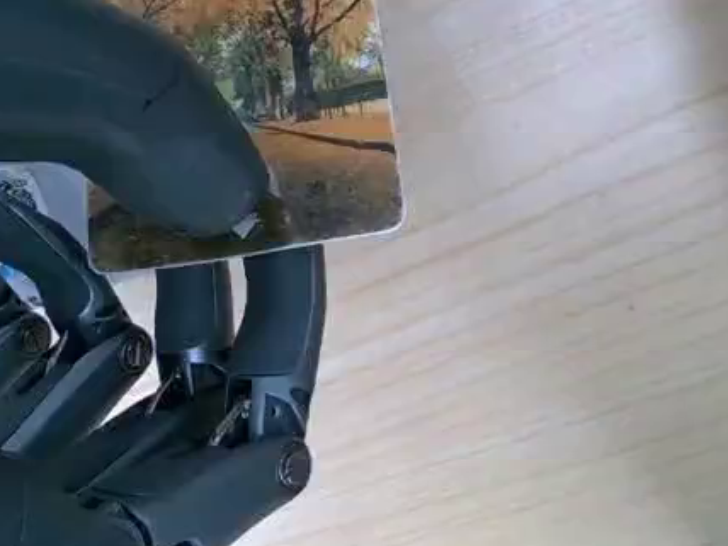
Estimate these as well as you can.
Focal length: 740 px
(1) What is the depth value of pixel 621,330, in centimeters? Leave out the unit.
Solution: 19.3
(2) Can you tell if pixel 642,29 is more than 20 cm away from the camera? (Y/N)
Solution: N
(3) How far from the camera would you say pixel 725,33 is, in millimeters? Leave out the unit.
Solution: 170
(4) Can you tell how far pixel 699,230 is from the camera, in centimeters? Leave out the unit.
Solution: 18.5
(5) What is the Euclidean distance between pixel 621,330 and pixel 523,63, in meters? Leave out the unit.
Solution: 0.070
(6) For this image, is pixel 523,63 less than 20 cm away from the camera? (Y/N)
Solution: Y
